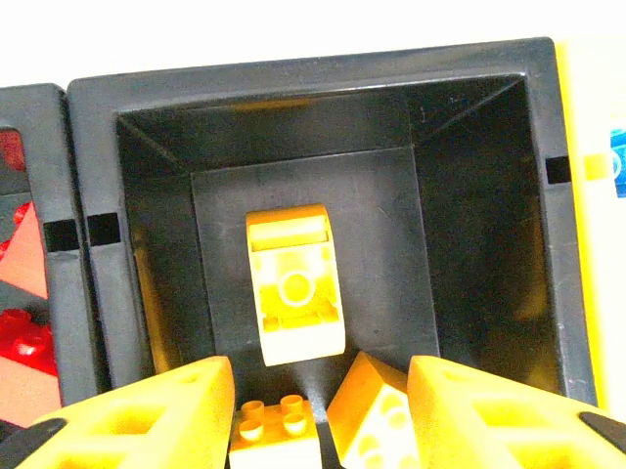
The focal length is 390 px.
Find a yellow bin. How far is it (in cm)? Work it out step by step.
Position in the image: (592, 117)
Edge pixels: (590, 37), (590, 359)
Apparent span = 359 - 37 = 322 px
Real span ≈ 8.3 cm
Distance = focal length × real span / apparent span = 390 × 8.3 / 322 = 10.1 cm
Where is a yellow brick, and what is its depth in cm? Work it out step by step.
Position in the image: (293, 293)
Edge pixels: (286, 209), (305, 360)
Apparent span = √((305 - 286)² + (360 - 209)²) = 152 px
Real span ≈ 5.8 cm
Distance = focal length × real span / apparent span = 390 × 5.8 / 152 = 14.9 cm
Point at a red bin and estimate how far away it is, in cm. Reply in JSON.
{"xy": [83, 293], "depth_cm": 8.6}
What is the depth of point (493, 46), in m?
0.10
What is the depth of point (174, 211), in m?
0.13
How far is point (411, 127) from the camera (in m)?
0.14
